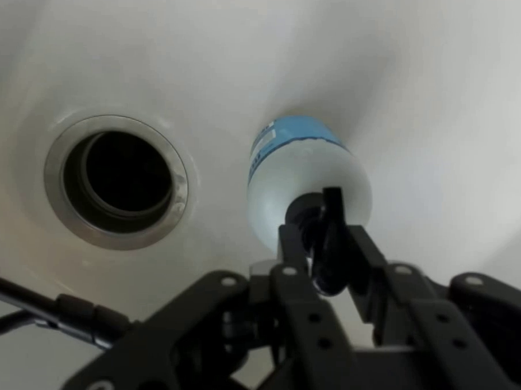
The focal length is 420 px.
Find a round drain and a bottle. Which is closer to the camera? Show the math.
Round drain: pixel (116, 182), depth: about 35.1 cm
Bottle: pixel (306, 166), depth: about 20.7 cm
Comparison: 20.7 < 35.1
Answer: bottle
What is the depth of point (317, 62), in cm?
30.2
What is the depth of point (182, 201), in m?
0.346
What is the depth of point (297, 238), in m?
0.151
